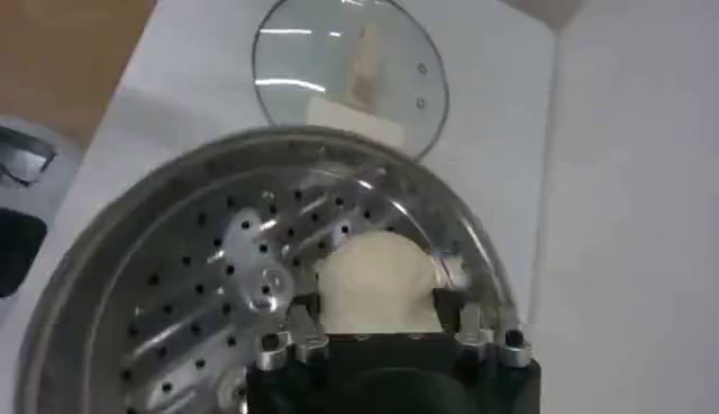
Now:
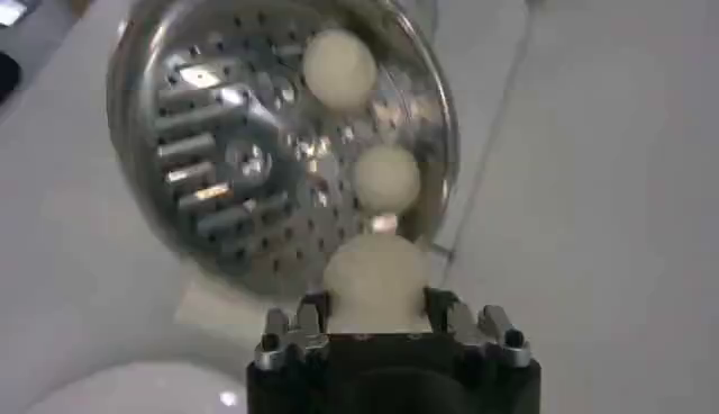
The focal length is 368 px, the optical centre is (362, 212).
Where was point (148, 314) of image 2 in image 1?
out of view
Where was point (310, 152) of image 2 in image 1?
hidden
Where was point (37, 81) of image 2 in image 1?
[16, 308]
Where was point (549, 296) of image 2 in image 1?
out of view
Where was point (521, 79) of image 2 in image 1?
[564, 120]
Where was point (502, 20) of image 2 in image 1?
[524, 56]
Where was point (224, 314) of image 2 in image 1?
out of view
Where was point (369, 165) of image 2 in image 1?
hidden
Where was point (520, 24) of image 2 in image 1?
[546, 52]
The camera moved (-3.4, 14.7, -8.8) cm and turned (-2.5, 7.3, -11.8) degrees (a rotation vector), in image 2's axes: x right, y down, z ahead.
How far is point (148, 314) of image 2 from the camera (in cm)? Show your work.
In image 1: out of view, so can't triangulate
Depth by eye ≈ 42.1 cm
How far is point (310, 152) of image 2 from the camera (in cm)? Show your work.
In image 1: hidden, so can't triangulate
Depth by eye ≈ 37.1 cm
